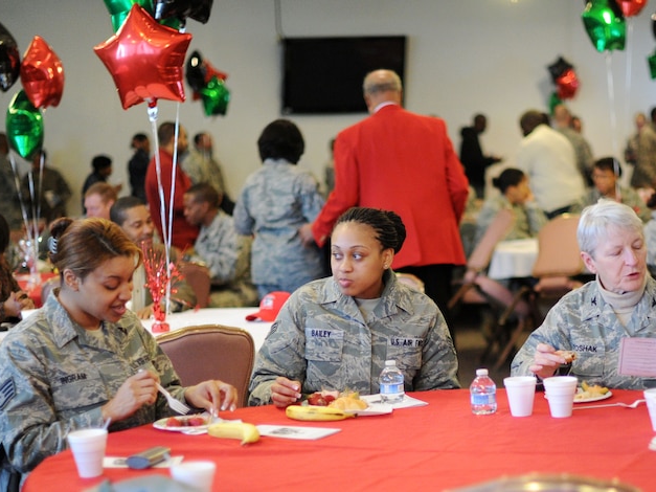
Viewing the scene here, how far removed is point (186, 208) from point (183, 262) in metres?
1.04

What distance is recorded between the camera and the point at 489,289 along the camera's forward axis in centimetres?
804

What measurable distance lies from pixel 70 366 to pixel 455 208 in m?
3.55

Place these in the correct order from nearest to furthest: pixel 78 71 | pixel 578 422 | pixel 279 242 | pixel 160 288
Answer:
1. pixel 578 422
2. pixel 160 288
3. pixel 279 242
4. pixel 78 71

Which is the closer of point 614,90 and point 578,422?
point 578,422

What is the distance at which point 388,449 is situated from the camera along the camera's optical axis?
247cm

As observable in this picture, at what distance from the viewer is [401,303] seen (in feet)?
11.3

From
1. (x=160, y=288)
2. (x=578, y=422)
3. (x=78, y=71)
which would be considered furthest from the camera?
(x=78, y=71)

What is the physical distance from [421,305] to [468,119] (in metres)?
11.2

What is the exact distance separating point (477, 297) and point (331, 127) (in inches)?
242

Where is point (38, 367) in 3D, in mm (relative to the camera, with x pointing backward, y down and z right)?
(-2862, 290, -687)

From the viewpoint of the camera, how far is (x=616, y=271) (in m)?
3.27

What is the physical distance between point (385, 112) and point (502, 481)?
477 centimetres

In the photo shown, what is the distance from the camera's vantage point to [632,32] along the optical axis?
13918 mm

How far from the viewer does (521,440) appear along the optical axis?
2.52 metres

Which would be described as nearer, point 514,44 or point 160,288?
point 160,288

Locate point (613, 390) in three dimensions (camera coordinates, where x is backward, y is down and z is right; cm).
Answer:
(-304, 38, 75)

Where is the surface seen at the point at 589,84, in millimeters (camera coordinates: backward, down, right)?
(-14313, -1995, 3221)

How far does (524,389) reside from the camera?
9.07 ft

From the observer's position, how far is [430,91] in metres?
14.3

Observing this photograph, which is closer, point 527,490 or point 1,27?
point 527,490

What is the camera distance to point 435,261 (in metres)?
5.93

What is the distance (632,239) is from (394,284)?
0.71m
